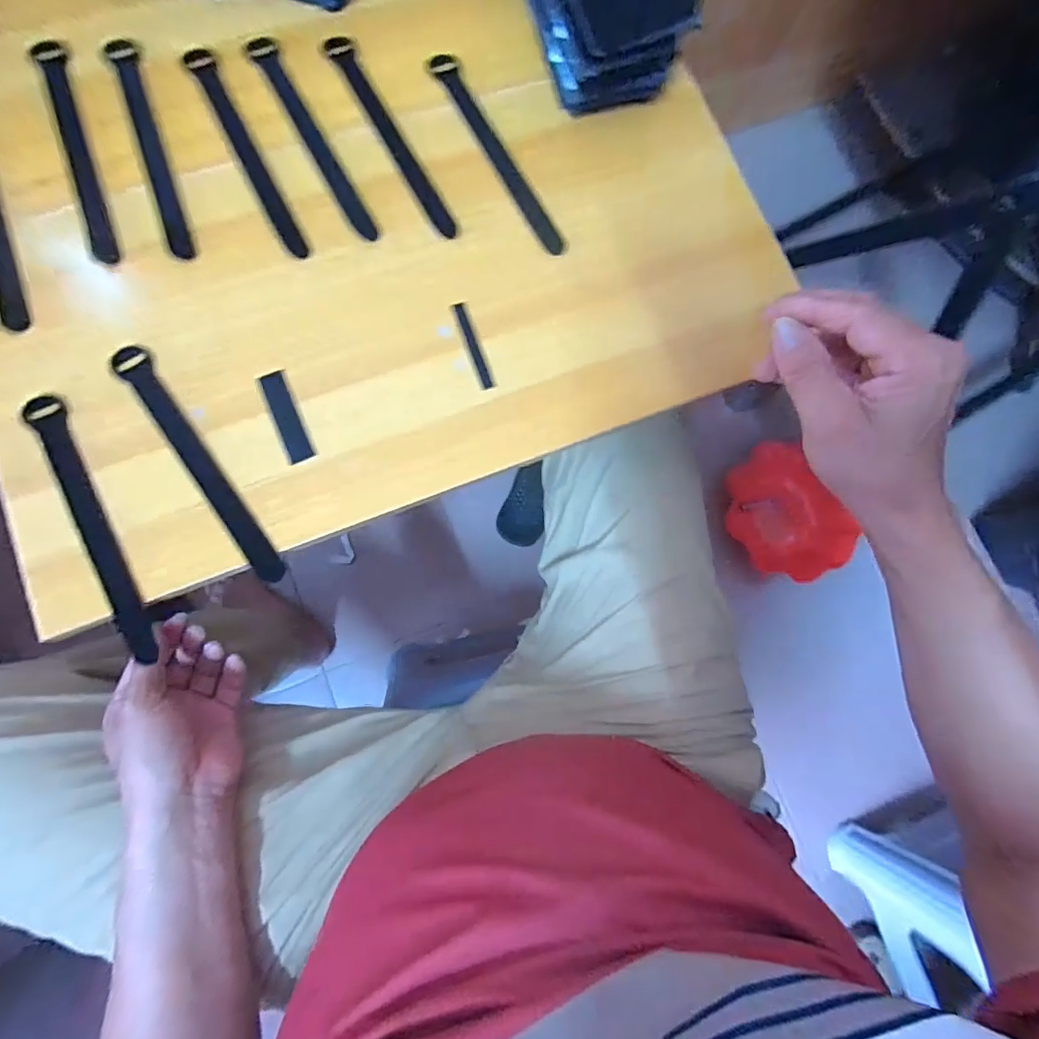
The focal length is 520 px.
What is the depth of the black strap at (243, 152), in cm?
40.0
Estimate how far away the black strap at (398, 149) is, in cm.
40.7
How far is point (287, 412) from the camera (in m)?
0.369
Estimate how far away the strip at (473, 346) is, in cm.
38.9
